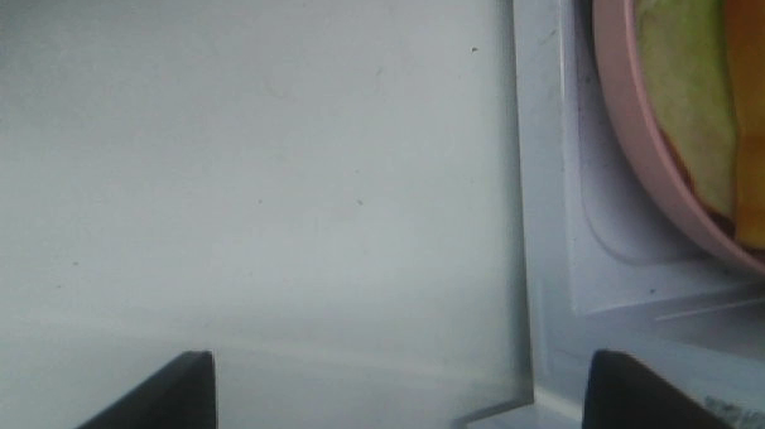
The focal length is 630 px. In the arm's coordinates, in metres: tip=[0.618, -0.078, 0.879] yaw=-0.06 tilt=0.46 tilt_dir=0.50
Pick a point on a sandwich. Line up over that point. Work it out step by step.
Sandwich: pixel (708, 80)
Where the gripper would land: (261, 273)
Gap right in the image ≈ 0.147 m
Gap up in the image ≈ 0.074 m
Image right, in the arm's axes = (cos(yaw), sin(yaw)) = (cos(-0.06), sin(-0.06)) = (0.998, -0.060)
Image up, in the arm's axes = (-sin(yaw), cos(yaw)) = (0.060, 0.998)
Move = gap right · image right + gap up · image up = 0.147 · (0.998, -0.060) + 0.074 · (0.060, 0.998) = (0.151, 0.065) m
Goal = tip + move = (0.618, -0.078) + (0.151, 0.065) = (0.769, -0.013) m
Length of the move = √(0.151² + 0.065²) = 0.164 m
Lined up before the move (within 0.02 m)? 0.164 ≥ 0.02, so no
